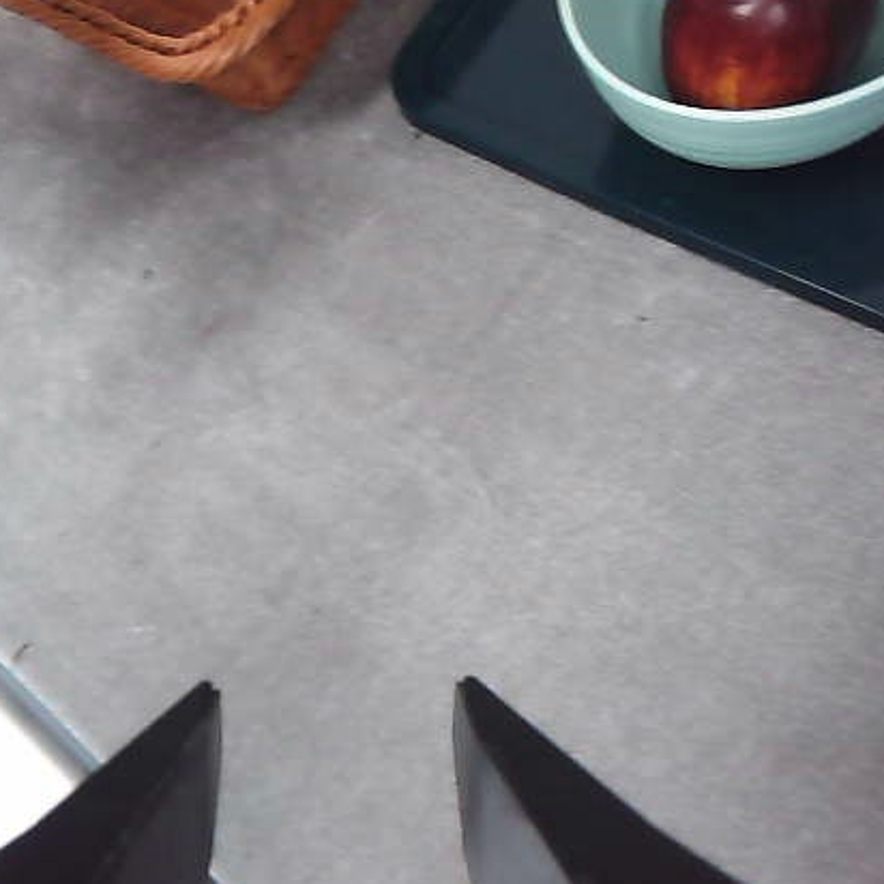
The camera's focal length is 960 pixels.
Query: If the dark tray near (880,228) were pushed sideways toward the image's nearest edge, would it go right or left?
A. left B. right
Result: B
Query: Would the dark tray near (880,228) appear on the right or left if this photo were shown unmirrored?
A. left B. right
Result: B
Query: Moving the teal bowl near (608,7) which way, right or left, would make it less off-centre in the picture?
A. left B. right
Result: A
